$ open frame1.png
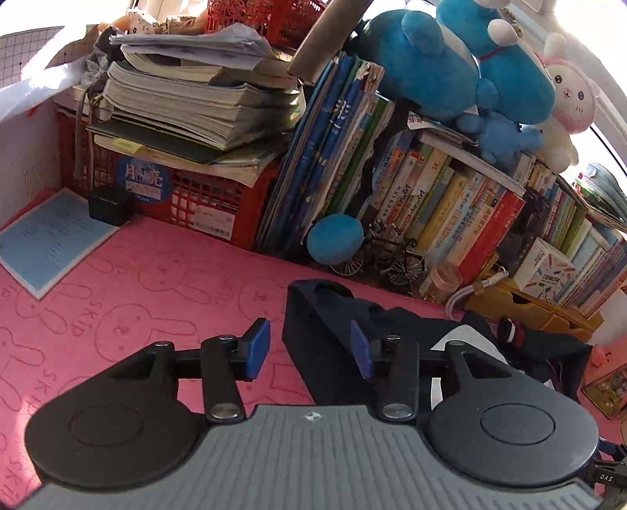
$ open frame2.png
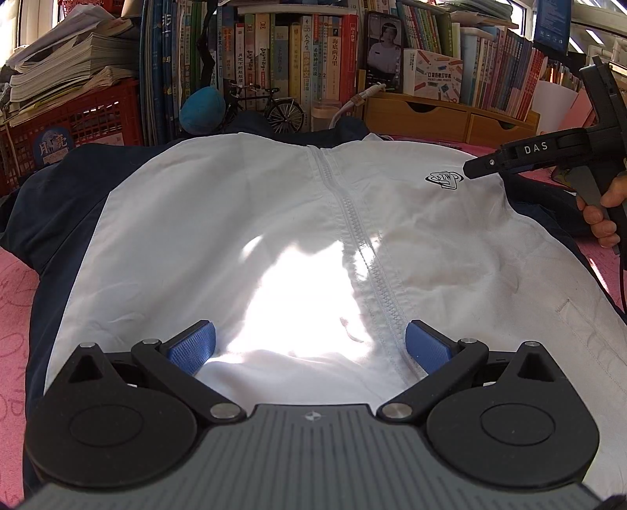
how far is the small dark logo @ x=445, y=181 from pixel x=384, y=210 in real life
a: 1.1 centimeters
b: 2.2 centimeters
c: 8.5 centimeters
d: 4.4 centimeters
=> c
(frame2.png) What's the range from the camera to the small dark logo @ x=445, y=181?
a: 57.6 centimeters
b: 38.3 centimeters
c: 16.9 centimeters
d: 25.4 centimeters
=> d
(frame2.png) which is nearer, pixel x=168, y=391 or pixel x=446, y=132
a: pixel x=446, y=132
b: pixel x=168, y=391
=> b
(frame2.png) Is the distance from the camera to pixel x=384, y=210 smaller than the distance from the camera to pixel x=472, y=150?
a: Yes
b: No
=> a
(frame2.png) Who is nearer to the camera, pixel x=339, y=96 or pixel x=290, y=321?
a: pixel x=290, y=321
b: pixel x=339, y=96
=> a
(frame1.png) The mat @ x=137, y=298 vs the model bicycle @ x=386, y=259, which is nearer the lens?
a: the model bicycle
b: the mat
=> b
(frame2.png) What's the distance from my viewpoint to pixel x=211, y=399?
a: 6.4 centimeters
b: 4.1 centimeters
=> a
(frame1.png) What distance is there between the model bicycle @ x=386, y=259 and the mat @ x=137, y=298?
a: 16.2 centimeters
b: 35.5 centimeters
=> b
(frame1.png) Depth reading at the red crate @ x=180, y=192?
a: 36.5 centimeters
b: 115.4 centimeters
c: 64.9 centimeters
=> a
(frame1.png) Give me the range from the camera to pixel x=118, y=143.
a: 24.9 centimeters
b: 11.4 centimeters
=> a
